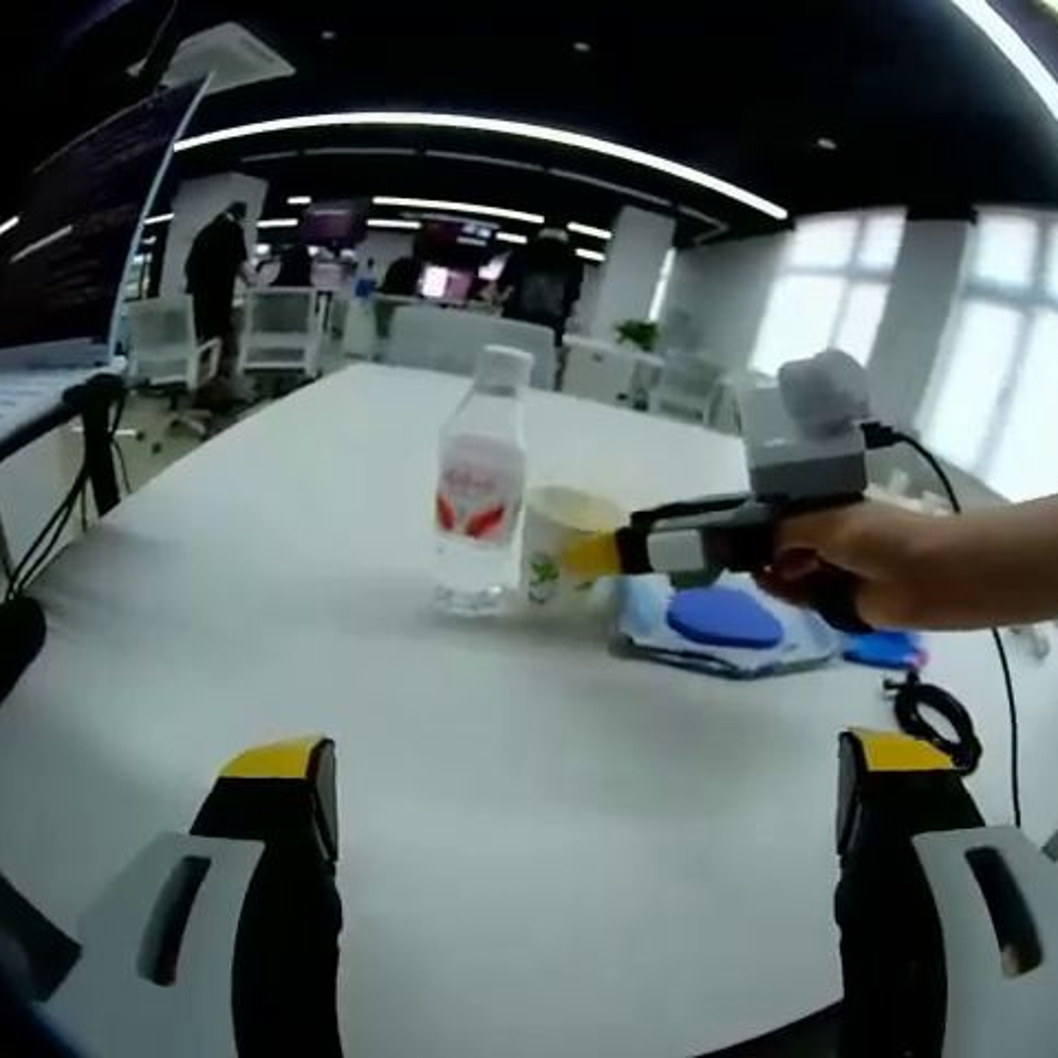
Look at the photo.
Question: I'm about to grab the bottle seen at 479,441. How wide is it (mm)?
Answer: 51 millimetres.

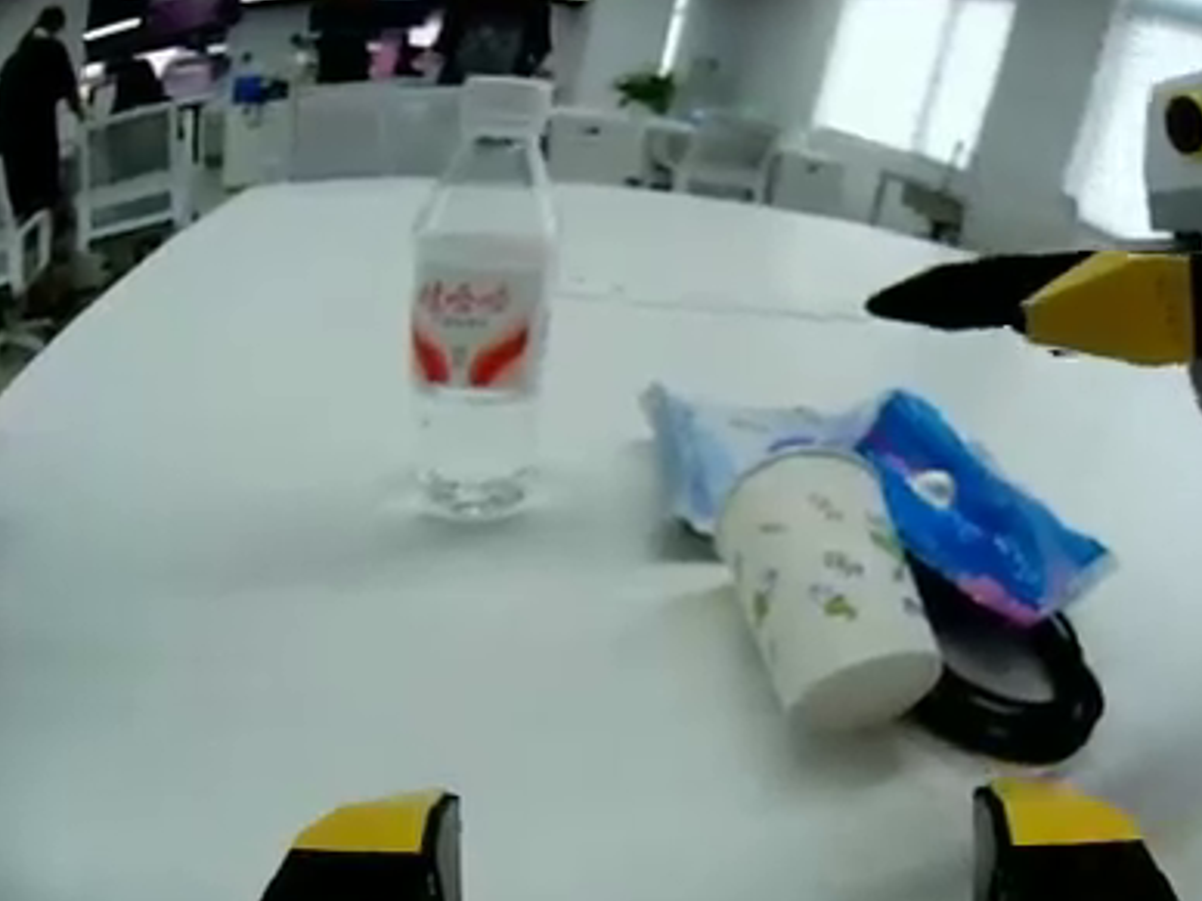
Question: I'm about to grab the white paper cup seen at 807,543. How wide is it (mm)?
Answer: 54 millimetres.

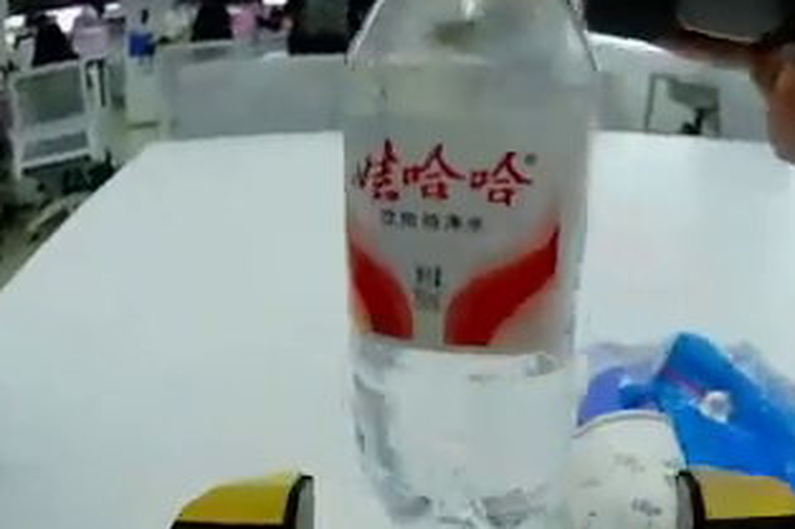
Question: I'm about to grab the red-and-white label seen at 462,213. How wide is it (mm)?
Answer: 47 millimetres.

